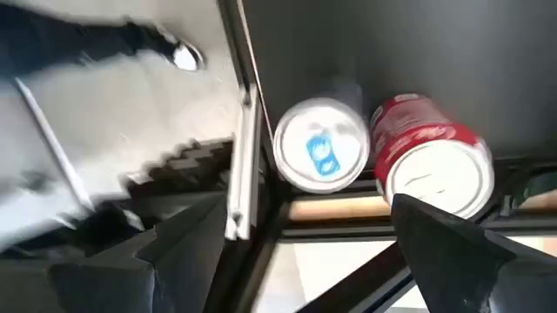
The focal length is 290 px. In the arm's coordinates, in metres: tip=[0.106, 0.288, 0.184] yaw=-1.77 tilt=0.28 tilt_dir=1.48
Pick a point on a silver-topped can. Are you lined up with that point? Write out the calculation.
Silver-topped can: pixel (322, 143)
Going straight down, the gripper lands at: (333, 141)
Error right in the image ≈ -0.007 m
Error up in the image ≈ -0.002 m
Image right, in the arm's axes = (cos(yaw), sin(yaw)) = (cos(-1.77), sin(-1.77)) = (-0.198, -0.980)
Image up, in the arm's axes = (-sin(yaw), cos(yaw)) = (0.980, -0.198)
Move = error right · image right + error up · image up = -0.007 · (-0.198, -0.980) + (-0.002) · (0.980, -0.198) = (-0.001, 0.007) m
Goal = tip + move = (0.106, 0.288) + (-0.001, 0.007) = (0.105, 0.295) m
Length of the move = √((-0.001)² + 0.007²) = 0.007 m
Lined up (within 0.02 m)? 0.007 < 0.02, so yes
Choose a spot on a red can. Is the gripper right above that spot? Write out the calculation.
Red can: pixel (432, 156)
Going straight down, the gripper lands at: (333, 141)
Error right in the image ≈ 0.056 m
Error up in the image ≈ -0.001 m
Image right, in the arm's axes = (cos(yaw), sin(yaw)) = (cos(-1.77), sin(-1.77)) = (-0.198, -0.980)
Image up, in the arm's axes = (-sin(yaw), cos(yaw)) = (0.980, -0.198)
Move = error right · image right + error up · image up = 0.056 · (-0.198, -0.980) + (-0.001) · (0.980, -0.198) = (-0.012, -0.055) m
Goal = tip + move = (0.106, 0.288) + (-0.012, -0.055) = (0.094, 0.233) m
Length of the move = √((-0.012)² + (-0.055)²) = 0.056 m
Lined up (within 0.02 m)? 0.056 ≥ 0.02, so no
